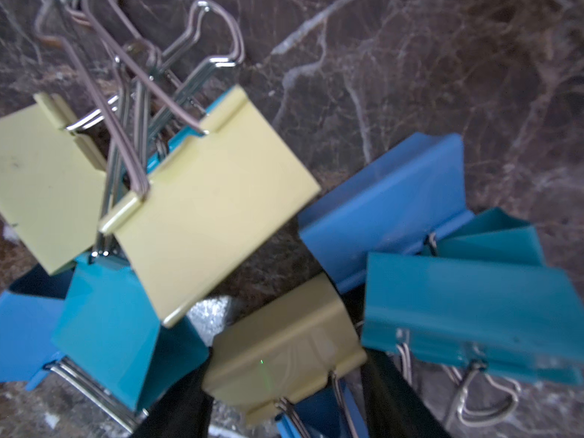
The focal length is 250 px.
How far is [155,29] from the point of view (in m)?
0.092

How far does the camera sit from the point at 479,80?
0.299 feet

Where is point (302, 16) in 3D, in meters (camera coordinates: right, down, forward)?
(0.004, -0.068, 0.090)

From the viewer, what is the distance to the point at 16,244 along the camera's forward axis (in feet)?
0.344

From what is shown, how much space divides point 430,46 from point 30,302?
162 millimetres

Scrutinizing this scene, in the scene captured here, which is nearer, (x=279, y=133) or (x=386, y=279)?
(x=386, y=279)

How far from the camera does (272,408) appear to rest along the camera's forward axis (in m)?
0.087

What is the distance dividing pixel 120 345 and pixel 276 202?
5.7 centimetres

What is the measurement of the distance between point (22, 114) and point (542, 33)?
179 mm

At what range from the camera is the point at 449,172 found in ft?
0.240

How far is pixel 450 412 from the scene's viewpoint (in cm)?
10.2

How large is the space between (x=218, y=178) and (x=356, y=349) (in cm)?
6.7

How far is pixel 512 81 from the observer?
91 millimetres

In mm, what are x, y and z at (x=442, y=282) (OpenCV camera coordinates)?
(41, 16, 70)

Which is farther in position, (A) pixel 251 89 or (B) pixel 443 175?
(A) pixel 251 89

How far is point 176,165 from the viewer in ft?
0.209

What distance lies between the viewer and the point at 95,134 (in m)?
0.098

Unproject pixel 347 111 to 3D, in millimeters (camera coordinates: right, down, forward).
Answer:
(20, -37, 94)

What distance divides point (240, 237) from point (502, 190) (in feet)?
0.322

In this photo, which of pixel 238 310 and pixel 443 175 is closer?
pixel 443 175

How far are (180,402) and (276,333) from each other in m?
0.031
